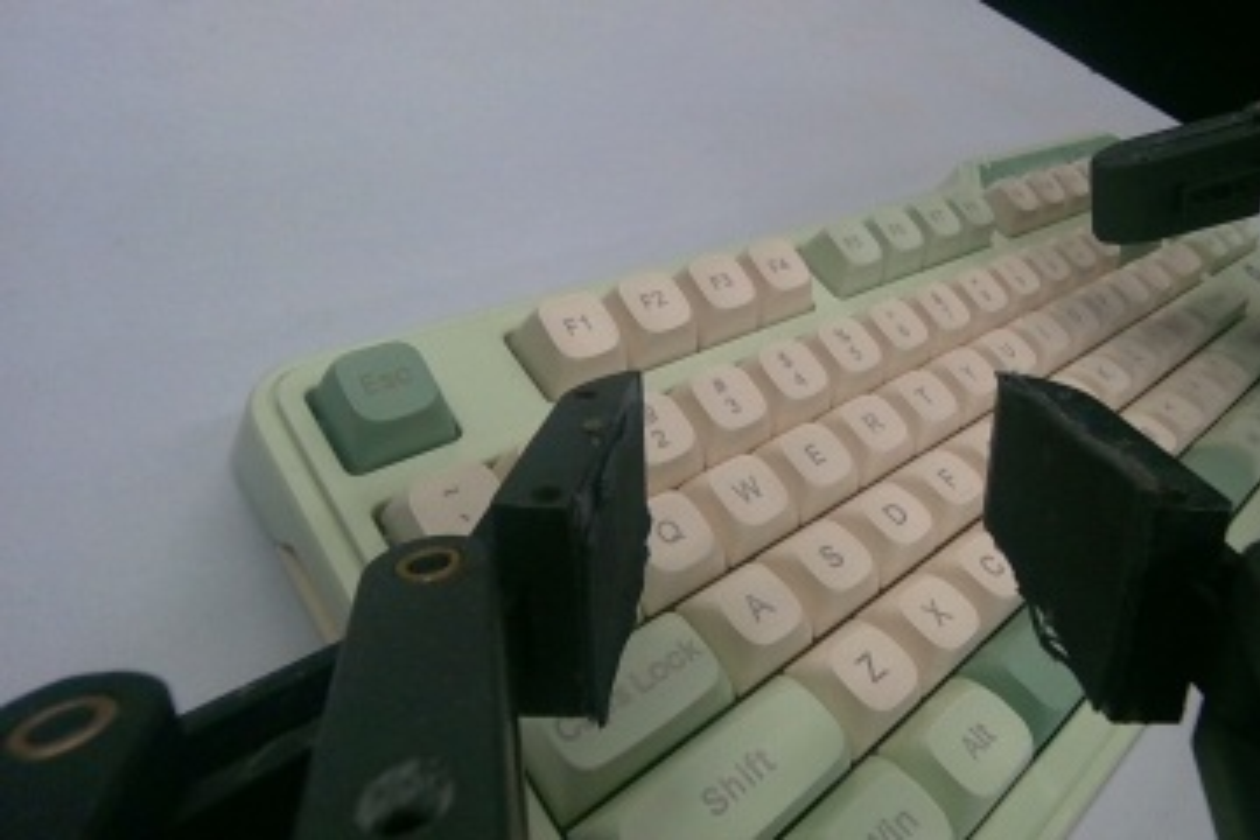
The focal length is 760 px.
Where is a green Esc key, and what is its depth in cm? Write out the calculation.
Location: (379, 407)
Opposite edges: (351, 351), (404, 458)
Size in pixels = √((404 - 351)² + (458 - 351)²) = 119 px
Physical size ≈ 2.0 cm
Depth = focal length · physical size / size in pixels = 760 · 2.0 / 119 = 12.8 cm
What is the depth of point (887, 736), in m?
0.12
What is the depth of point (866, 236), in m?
0.20
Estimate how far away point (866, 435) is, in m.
0.16
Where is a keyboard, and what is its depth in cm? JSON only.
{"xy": [848, 705], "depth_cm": 11.9}
